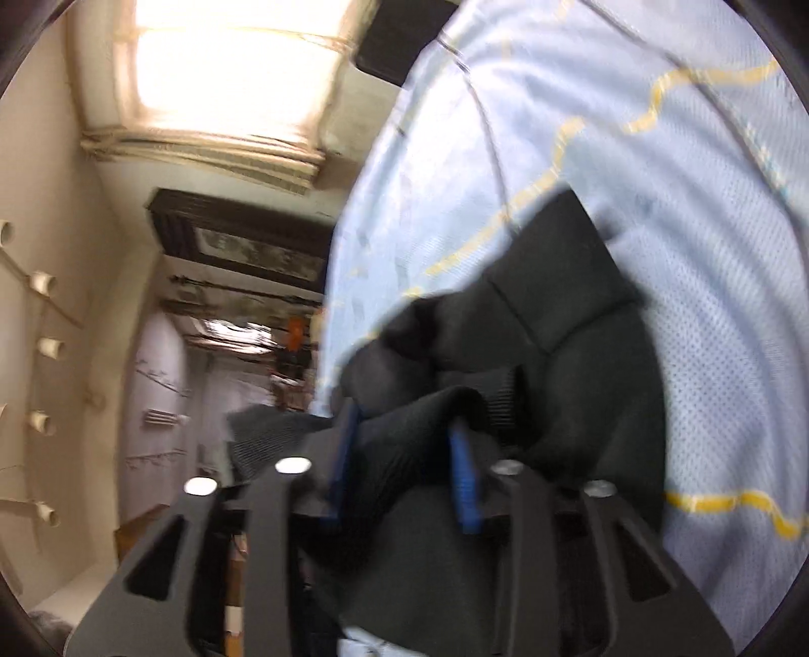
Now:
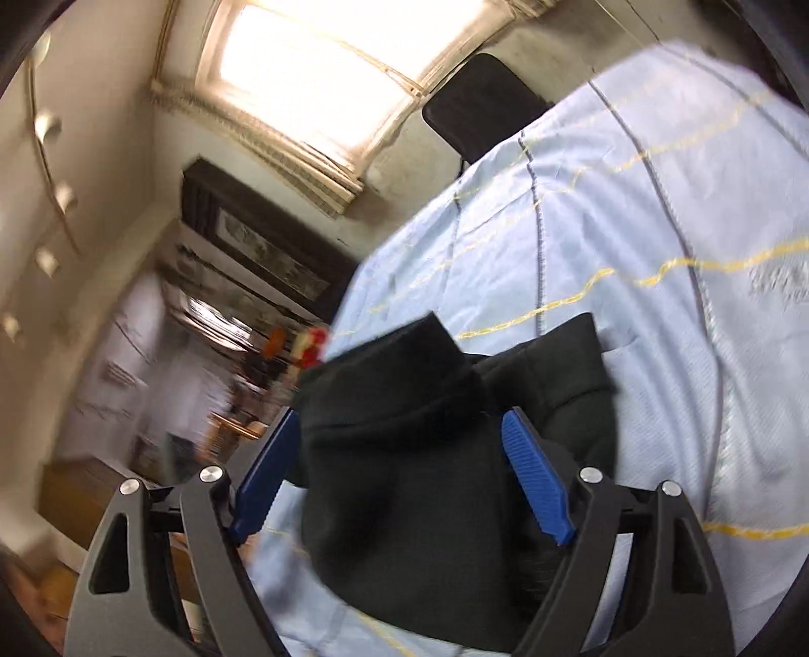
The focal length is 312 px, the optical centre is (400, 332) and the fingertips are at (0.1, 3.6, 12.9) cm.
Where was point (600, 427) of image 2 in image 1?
[630, 374]
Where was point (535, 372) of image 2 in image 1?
[510, 301]
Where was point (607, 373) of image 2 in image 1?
[623, 274]
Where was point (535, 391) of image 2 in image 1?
[518, 329]
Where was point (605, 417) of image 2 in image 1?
[631, 351]
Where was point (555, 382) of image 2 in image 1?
[542, 310]
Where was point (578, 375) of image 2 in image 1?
[575, 291]
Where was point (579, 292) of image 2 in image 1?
[549, 168]
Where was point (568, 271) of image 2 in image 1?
[527, 148]
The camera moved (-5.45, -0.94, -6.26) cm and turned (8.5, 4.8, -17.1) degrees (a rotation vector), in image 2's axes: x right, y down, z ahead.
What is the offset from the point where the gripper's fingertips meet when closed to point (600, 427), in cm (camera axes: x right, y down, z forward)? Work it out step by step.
Match in image 1: (630, 374)
Lens distortion: too large to triangulate
Depth by eye ≈ 14.1 cm
Right of the camera ≈ 11.1 cm
Down from the camera ≈ 5.3 cm
Offset = (right, down, depth) - fingertips = (11.1, 5.3, 14.1) - (0.1, 3.6, 12.9) = (11.0, 1.7, 1.2) cm
Between the fingers? no
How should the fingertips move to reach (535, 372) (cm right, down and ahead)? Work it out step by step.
Match in image 1: (510, 301)
Lens distortion: too large to triangulate
Depth by eye ≈ 18.8 cm
Right of the camera ≈ 8.8 cm
Down from the camera ≈ 2.6 cm
Offset = (right, down, depth) - fingertips = (8.8, 2.6, 18.8) - (0.1, 3.6, 12.9) = (8.7, -1.0, 5.9) cm
Between the fingers? no
